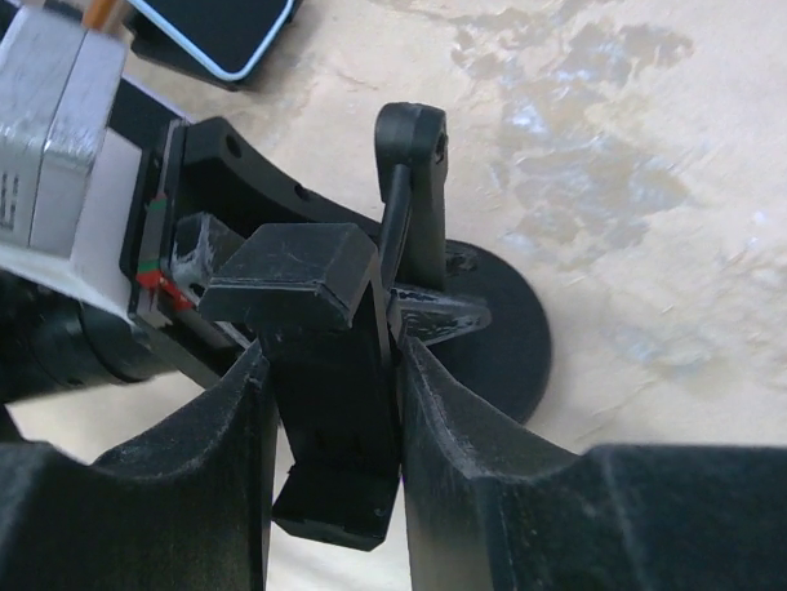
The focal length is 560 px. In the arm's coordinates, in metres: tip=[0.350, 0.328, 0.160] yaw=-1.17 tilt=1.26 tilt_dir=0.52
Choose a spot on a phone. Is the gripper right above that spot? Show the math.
Phone: pixel (219, 10)
Going straight down, the gripper lands at: (339, 347)
Error right in the picture ≈ -0.110 m
Error up in the picture ≈ 0.236 m
Picture right, in the arm's axes = (cos(yaw), sin(yaw)) = (cos(-1.17), sin(-1.17)) = (0.390, -0.921)
Picture up, in the arm's axes = (-sin(yaw), cos(yaw)) = (0.921, 0.390)
Move = error right × picture right + error up × picture up = -0.110 × (0.390, -0.921) + 0.236 × (0.921, 0.390) = (0.174, 0.193) m
Goal = tip + move = (0.350, 0.328) + (0.174, 0.193) = (0.524, 0.521) m
Length of the move = √(0.174² + 0.193²) = 0.260 m
Lined up (within 0.02 m)? 0.260 ≥ 0.02, so no
